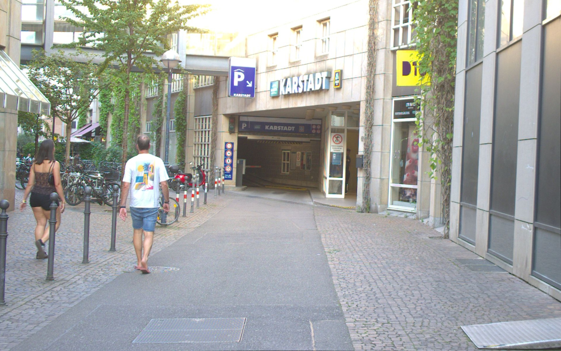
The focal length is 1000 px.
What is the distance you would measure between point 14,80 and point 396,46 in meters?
11.6

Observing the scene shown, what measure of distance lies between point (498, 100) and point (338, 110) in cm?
2014

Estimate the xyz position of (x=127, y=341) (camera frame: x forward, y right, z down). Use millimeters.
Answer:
(8404, -1272, 1415)

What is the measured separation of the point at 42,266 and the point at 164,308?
4137mm

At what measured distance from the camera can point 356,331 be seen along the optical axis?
892 cm

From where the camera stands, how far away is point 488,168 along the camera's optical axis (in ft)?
51.4

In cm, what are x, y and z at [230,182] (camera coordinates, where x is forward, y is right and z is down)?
(3809, -182, 42)

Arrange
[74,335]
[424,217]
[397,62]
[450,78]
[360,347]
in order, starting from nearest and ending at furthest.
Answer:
1. [360,347]
2. [74,335]
3. [450,78]
4. [424,217]
5. [397,62]

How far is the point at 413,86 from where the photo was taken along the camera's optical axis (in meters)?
22.8

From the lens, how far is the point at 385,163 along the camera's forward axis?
28.6 metres

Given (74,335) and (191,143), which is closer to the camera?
(74,335)

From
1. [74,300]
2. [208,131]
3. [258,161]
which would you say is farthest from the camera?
[258,161]

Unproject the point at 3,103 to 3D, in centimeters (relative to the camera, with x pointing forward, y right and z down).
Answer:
(1930, -531, -131)

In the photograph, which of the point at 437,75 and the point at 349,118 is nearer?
the point at 437,75

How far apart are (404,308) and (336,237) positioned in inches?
365

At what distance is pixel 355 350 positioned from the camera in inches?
313

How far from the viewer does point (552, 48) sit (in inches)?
468

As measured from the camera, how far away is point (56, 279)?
1212 cm

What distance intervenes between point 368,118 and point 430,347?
2739cm

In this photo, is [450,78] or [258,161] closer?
[450,78]

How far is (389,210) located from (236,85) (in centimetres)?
1559

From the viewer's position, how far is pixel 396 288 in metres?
11.8

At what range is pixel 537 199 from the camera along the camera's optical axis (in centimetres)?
1215
